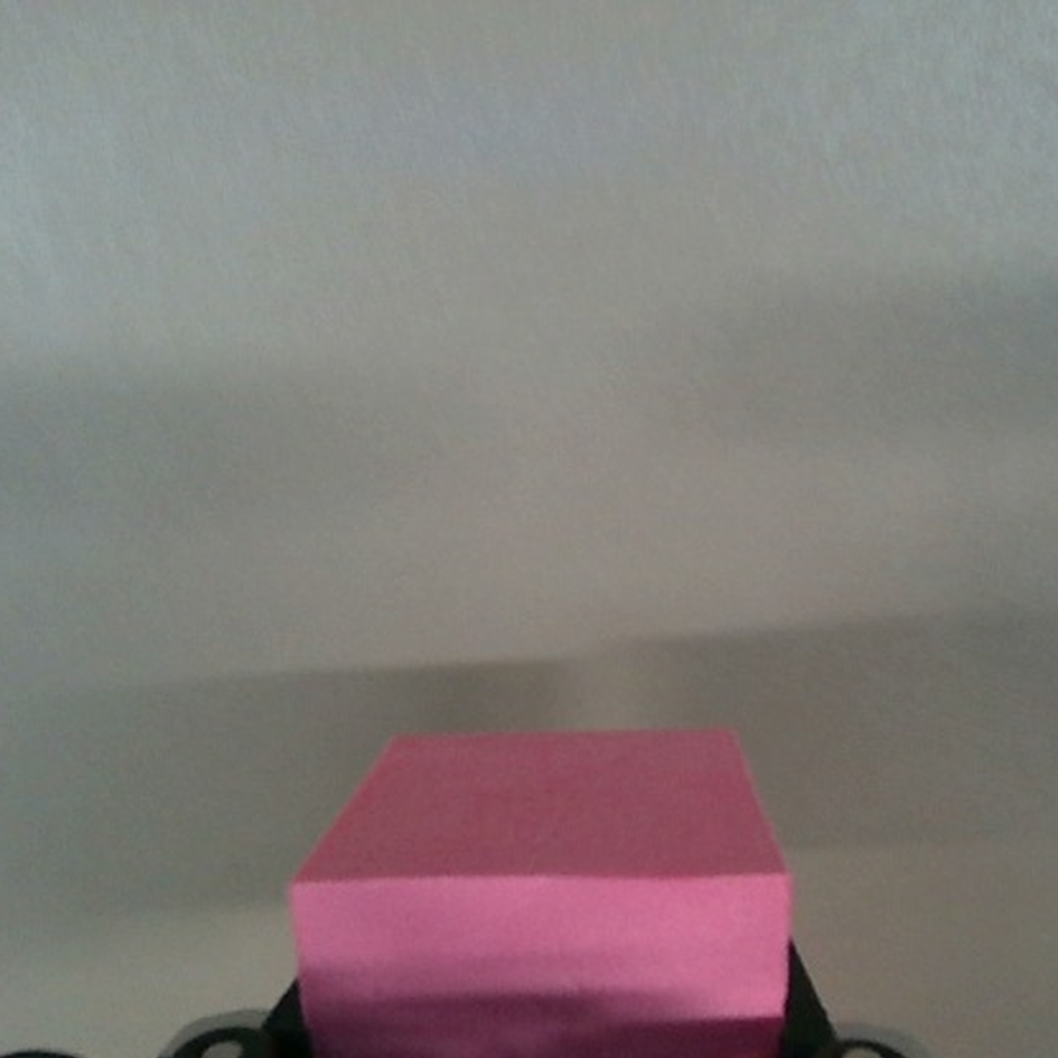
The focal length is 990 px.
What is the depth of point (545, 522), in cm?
22.5
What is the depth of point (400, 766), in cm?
15.1
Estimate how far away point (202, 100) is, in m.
0.193
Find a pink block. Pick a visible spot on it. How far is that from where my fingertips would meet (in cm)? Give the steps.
Where the fingertips would meet: pixel (564, 994), depth ≈ 16.4 cm
Pink block: pixel (542, 916), depth ≈ 11.6 cm
Forward = object depth − fingertip depth = 11.6 − 16.4 = -4.8 cm
Right of the fingertips ≈ 0.1 cm
Down from the fingertips ≈ -2.7 cm
Total distance = √(forward² + right² + down²) = √((-4.8)² + 0.1² + (-2.7)²) = 5.5 cm
